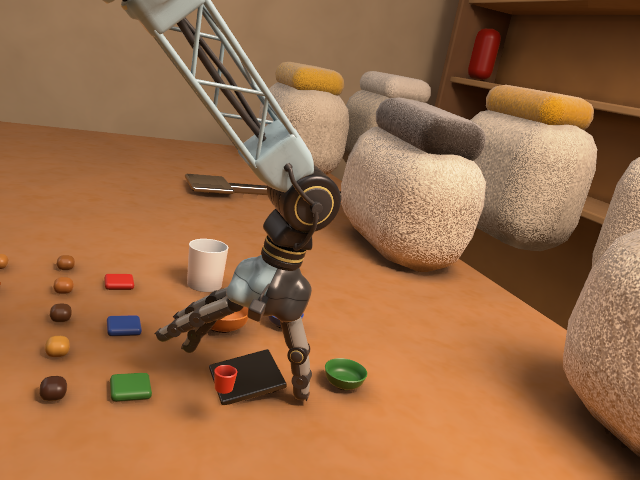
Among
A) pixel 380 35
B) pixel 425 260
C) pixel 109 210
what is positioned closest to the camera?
pixel 425 260

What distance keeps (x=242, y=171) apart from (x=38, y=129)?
0.905 metres

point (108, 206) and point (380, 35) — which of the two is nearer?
point (108, 206)

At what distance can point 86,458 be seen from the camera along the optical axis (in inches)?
26.04

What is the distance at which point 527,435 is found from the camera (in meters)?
0.860

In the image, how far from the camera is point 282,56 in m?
3.371

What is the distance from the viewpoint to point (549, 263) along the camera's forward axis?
10.029ft

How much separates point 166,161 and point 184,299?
1.233 metres

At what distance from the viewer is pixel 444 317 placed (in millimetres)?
1229

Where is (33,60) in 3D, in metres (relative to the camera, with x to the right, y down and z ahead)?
(-1.504, -0.943, 2.913)

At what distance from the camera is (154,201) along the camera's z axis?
1.674 meters

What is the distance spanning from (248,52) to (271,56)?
0.143 metres

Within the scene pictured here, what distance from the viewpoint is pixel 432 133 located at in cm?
135.3

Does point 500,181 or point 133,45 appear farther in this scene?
point 133,45

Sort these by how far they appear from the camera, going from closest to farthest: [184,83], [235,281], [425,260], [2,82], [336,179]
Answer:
[235,281], [425,260], [336,179], [2,82], [184,83]

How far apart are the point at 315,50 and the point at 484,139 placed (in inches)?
89.23

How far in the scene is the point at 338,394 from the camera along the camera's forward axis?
2.878ft

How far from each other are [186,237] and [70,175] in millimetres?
613

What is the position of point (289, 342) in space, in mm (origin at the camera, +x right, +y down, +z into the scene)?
(-44, 147, 795)

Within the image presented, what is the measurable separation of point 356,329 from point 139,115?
253.6cm

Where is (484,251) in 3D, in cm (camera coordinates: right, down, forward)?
(105.4, 7.4, 355.3)

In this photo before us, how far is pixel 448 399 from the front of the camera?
3.012 ft

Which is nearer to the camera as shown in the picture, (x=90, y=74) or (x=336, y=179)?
(x=336, y=179)
